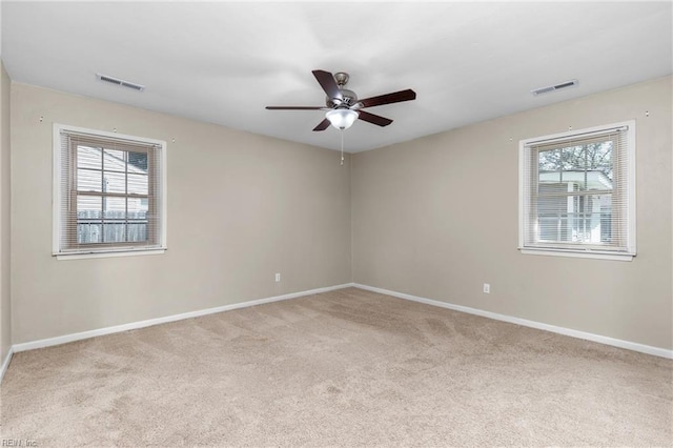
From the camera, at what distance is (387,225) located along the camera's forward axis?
5.51 metres

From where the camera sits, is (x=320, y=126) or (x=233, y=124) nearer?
(x=320, y=126)

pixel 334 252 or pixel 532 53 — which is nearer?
pixel 532 53

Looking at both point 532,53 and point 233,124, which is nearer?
point 532,53

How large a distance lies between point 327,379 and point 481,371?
1.25m

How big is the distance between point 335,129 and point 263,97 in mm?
1404

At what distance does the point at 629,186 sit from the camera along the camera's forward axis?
3164 millimetres

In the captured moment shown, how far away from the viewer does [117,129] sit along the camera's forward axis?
11.9 feet

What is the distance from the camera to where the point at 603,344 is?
3273mm

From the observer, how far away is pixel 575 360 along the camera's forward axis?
2918 millimetres

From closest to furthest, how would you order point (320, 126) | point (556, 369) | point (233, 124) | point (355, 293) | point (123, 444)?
point (123, 444), point (556, 369), point (320, 126), point (233, 124), point (355, 293)

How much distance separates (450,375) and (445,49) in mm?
2512

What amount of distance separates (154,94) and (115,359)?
8.33 ft

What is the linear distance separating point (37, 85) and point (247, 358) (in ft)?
10.6

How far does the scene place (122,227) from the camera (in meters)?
3.75

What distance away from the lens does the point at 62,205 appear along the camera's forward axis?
10.9 ft

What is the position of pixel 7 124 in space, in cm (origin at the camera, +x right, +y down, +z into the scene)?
(-289, -87, 292)

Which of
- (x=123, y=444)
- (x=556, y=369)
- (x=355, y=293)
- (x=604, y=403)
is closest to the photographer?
(x=123, y=444)

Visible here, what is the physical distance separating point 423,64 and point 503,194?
2.12 metres

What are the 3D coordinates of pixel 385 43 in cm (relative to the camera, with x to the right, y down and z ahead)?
(35, -130, 239)

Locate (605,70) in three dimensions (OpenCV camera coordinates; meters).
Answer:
(2.30, -1.31, 2.85)

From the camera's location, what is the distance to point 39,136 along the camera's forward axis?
3.19m

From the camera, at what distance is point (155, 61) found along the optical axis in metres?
2.68
